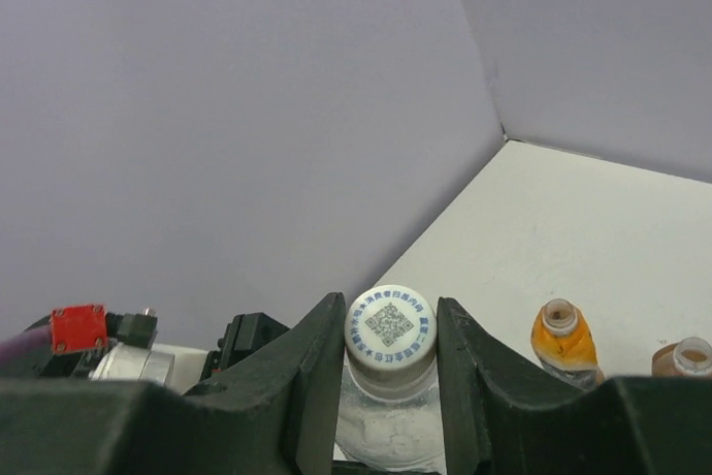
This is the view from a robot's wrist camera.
Q1. If the arm must stay on the far side of the white cap at (391,317) from the small pale bottle at (686,358), which side of the white cap at (391,317) should it be on, left or right?
A1. left

Q2. To put a marker next to the orange bottle at (561,341) on the side nearest the white cap at (391,317), should it go on the right or left of the orange bottle at (561,341) in the photo?
A2. left

Q3. If depth keying removed only the more distant of the white cap at (391,317) and the orange bottle at (561,341), would the orange bottle at (561,341) stay in the picture?
A3. no

Q4. An arm moving in from the image's right side grabs the first object it reaches horizontally. Which is it, the small pale bottle at (686,358) or the orange bottle at (561,341)?
A4. the small pale bottle

Q5. A time-of-flight sensor at the camera times light round trips. Which gives the shorter round trip: the white cap at (391,317) or the orange bottle at (561,341)?
A5. the white cap

